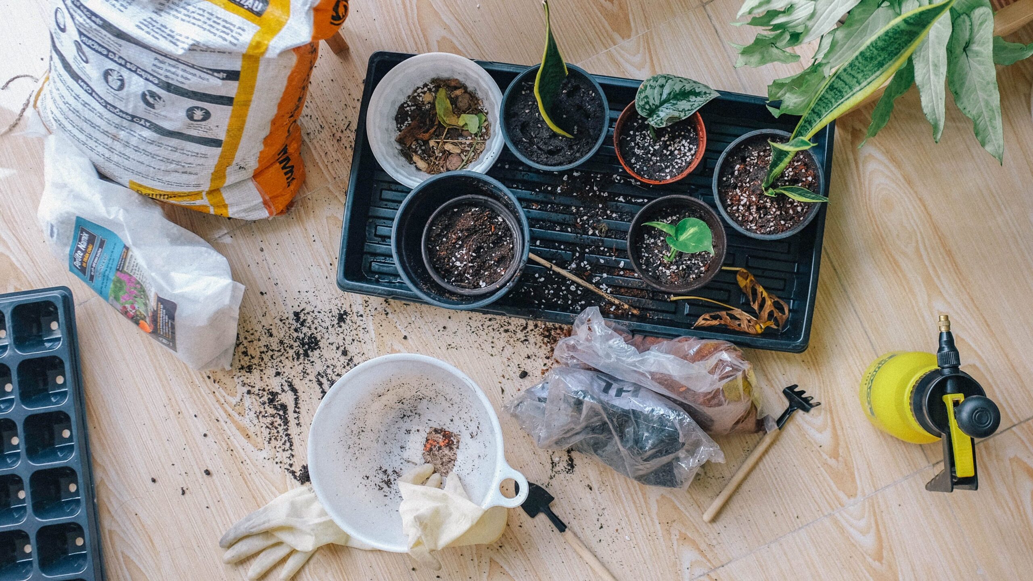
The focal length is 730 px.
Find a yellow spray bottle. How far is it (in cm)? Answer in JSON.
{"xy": [932, 407], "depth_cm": 71.2}
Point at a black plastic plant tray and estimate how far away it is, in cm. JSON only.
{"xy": [601, 233], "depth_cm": 81.9}
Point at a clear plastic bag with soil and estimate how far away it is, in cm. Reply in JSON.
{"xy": [615, 425], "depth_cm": 76.7}
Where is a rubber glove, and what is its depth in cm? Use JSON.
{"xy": [283, 533], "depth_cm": 82.6}
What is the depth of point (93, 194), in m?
0.777
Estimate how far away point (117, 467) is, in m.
0.854
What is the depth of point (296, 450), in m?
0.850
